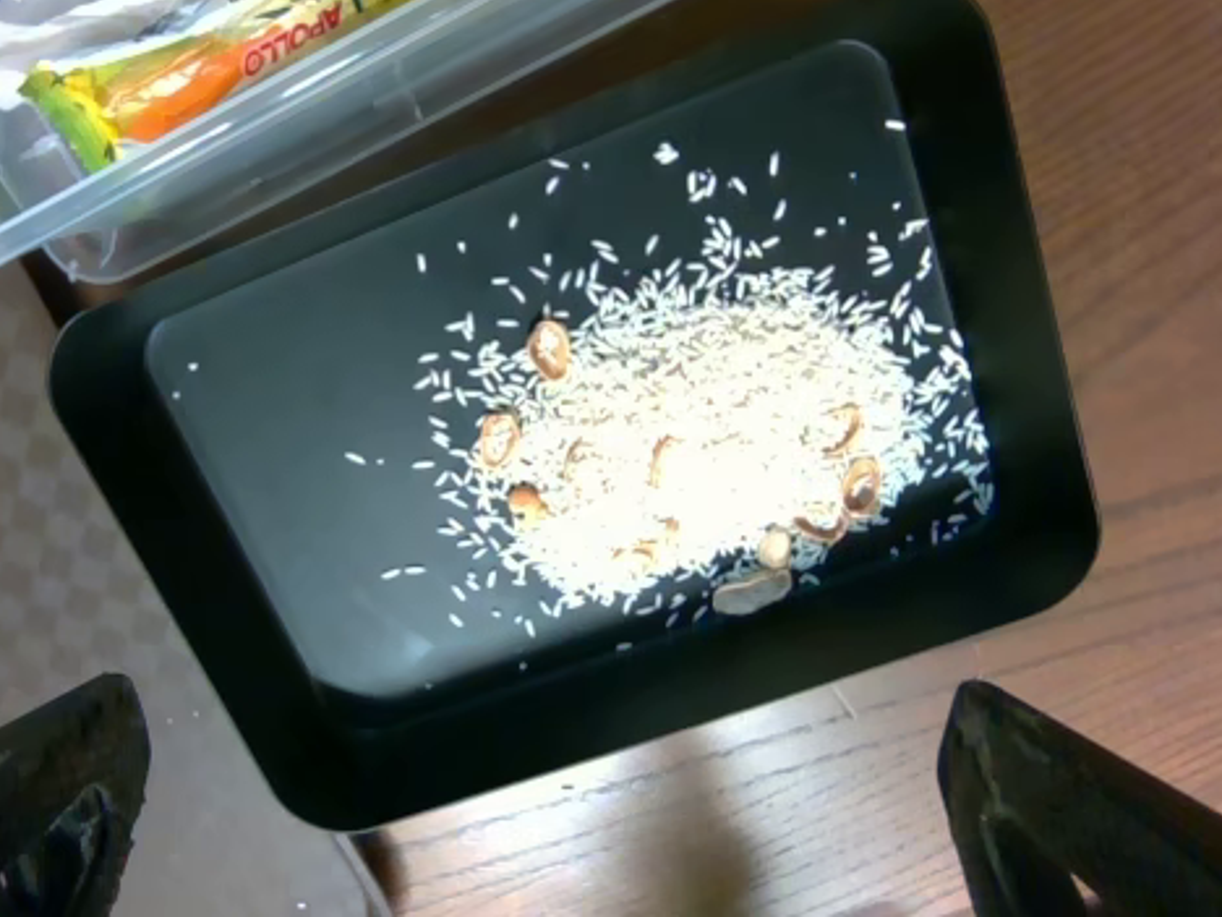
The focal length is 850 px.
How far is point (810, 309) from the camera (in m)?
0.27
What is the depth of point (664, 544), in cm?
29.0
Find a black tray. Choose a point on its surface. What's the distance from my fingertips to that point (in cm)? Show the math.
Where the fingertips would meet: at (531, 754), depth ≈ 9.5 cm
Black tray: at (392, 717), depth ≈ 31.5 cm
Forward = object depth − fingertip depth = 31.5 − 9.5 = 22.0 cm
Right of the fingertips ≈ -5.2 cm
Down from the fingertips ≈ 6.7 cm
Total distance = √(forward² + right² + down²) = √(22.0² + (-5.2)² + 6.7²) = 23.6 cm
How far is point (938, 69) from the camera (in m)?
0.23
